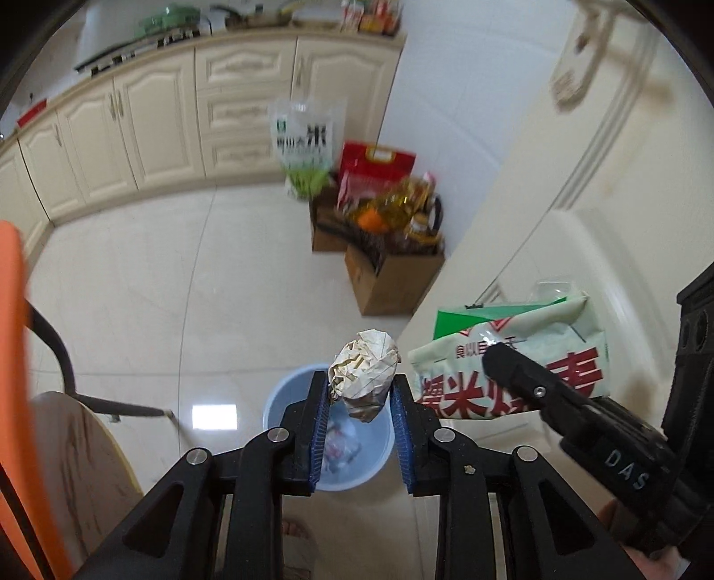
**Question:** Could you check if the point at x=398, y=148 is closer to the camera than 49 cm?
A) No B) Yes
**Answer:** A)

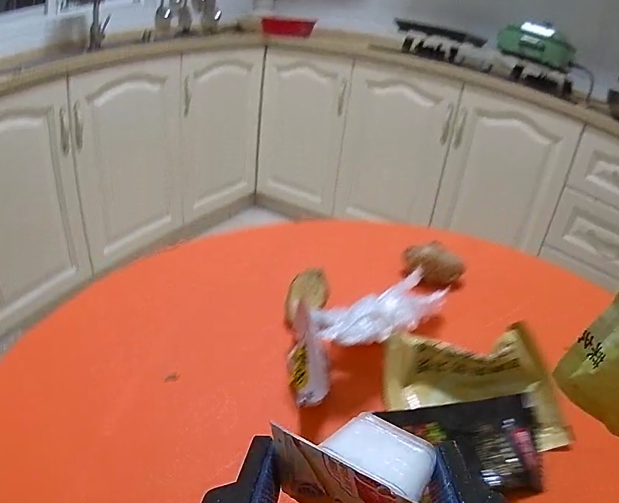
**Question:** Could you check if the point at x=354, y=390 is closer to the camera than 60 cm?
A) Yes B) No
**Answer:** A)

